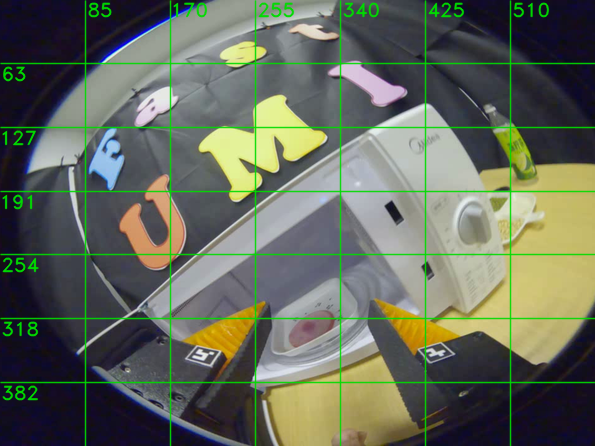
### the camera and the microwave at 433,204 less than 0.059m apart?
no

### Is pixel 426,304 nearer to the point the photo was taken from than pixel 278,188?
yes

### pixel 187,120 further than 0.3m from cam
yes

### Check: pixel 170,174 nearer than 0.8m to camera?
yes

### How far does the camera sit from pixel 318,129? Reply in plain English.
Its depth is about 0.510m.

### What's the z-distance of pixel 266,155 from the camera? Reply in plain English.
Maybe 0.527m.

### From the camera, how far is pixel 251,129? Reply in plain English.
I'd say 0.530m.

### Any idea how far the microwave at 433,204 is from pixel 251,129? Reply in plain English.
It comes to 0.565m.

